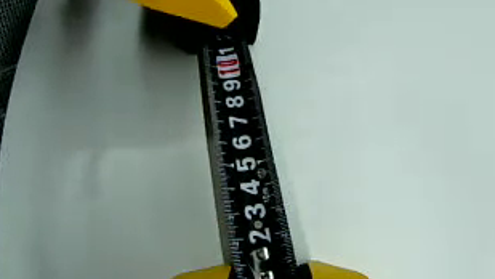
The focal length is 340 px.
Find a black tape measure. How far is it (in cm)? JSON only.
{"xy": [250, 201], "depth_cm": 11.5}
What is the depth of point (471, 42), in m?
0.166
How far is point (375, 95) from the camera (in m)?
0.154
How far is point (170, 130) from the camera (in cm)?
15.0
